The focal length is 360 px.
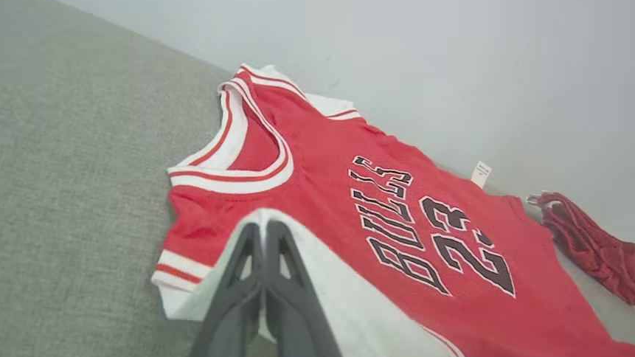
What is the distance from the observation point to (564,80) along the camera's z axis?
0.746 meters

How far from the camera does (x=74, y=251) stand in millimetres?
147

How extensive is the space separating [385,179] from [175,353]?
26.7cm

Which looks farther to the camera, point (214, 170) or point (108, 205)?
point (214, 170)

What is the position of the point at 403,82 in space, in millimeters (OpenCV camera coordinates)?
(148, -166, 678)

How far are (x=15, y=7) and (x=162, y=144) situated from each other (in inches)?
8.14

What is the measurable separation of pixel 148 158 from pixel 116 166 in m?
0.022

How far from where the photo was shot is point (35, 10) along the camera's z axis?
0.962ft

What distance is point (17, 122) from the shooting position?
0.594 ft

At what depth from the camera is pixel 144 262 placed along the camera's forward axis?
0.161 metres

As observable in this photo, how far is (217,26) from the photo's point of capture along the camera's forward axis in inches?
21.96

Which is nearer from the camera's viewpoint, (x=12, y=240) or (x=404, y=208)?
(x=12, y=240)

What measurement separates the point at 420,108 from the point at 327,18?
0.244 metres

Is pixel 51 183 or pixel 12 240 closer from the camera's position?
pixel 12 240

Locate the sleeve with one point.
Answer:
(369,326)

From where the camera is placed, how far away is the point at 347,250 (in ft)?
0.794

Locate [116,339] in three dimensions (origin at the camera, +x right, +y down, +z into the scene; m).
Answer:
(-0.083, 0.067, 0.131)

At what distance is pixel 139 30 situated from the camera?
0.531 m
